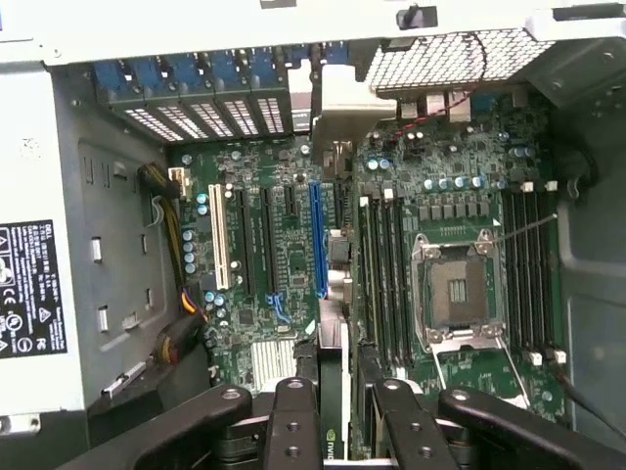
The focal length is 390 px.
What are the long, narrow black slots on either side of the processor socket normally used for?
Holding memory modules

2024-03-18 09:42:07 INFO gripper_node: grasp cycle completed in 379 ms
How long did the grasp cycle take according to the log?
The grasp cycle took 379 ms.

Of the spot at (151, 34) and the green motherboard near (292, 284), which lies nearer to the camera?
spot at (151, 34)

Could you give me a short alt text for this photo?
A robot gripper reaches into an open desktop computer case with a green circuit board inside.

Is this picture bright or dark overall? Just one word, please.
Bright

